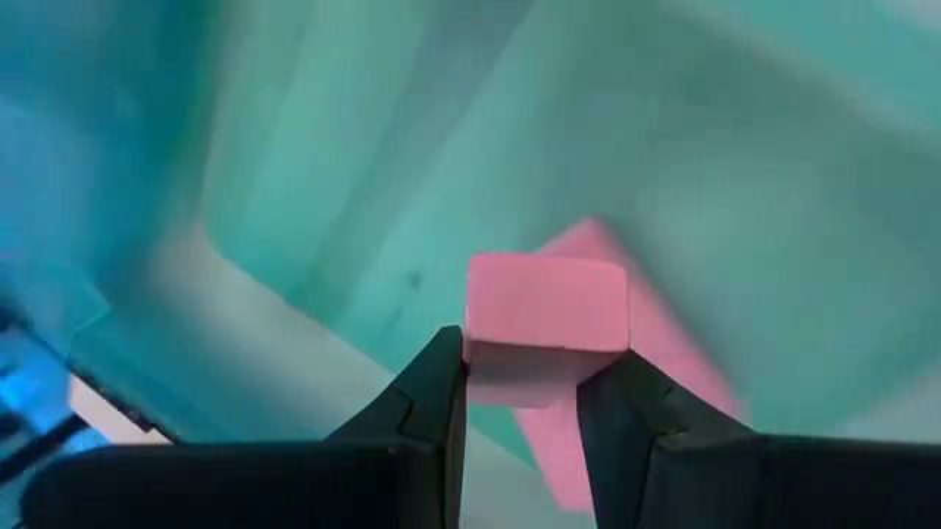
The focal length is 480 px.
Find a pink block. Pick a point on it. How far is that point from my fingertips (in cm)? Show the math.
Where the fingertips would meet: at (518, 352), depth ≈ 11.0 cm
Pink block: at (547, 301), depth ≈ 7.5 cm
Ahead = object depth − fingertip depth = 7.5 − 11.0 = -3.5 cm
Right of the fingertips ≈ 0.2 cm
Down from the fingertips ≈ -1.4 cm
Straight-line distance = √(ahead² + right² + down²) = √((-3.5)² + 0.2² + (-1.4)²) = 3.8 cm
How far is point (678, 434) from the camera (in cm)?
6.1
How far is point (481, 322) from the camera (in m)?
0.074
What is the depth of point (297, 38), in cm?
15.2
